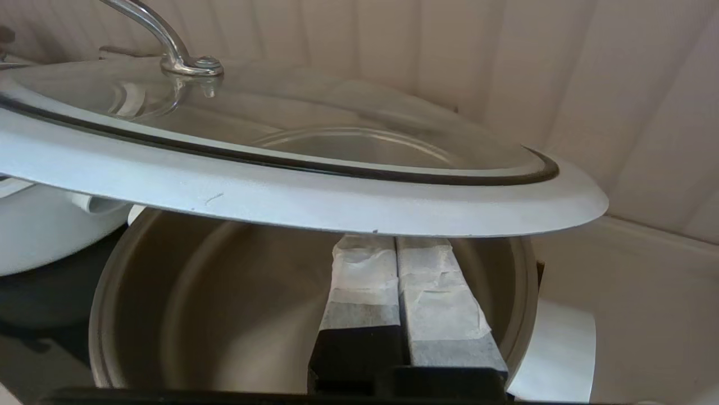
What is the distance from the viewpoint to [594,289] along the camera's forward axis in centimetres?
35.7

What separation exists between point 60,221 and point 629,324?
603 mm

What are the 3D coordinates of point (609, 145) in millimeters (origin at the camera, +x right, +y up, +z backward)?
(240, 56, -345)

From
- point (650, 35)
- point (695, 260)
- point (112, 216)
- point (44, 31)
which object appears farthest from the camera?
point (44, 31)

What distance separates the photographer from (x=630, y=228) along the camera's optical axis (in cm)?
38.1

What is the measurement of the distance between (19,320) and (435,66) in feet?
1.698

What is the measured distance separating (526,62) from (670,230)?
0.760ft

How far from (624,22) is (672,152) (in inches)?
5.00

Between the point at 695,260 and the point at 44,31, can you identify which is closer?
the point at 695,260

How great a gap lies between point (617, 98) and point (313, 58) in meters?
0.346

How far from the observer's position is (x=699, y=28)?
10.31 inches

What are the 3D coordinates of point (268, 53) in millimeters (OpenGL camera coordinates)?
(-132, 214, -510)

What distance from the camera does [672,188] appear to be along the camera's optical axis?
0.340 m

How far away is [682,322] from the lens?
32.4 centimetres

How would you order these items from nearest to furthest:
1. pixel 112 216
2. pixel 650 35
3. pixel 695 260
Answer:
1. pixel 650 35
2. pixel 695 260
3. pixel 112 216

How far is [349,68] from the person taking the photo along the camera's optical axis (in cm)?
45.3

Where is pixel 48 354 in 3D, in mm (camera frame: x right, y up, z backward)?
(-302, -145, -345)

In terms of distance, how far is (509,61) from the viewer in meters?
0.346

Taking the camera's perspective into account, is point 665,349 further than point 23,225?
No

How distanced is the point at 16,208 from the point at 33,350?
0.481 feet

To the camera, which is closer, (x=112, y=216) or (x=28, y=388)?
(x=28, y=388)

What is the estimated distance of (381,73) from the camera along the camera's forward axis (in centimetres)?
43.3

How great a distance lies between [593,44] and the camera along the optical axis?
0.987 ft
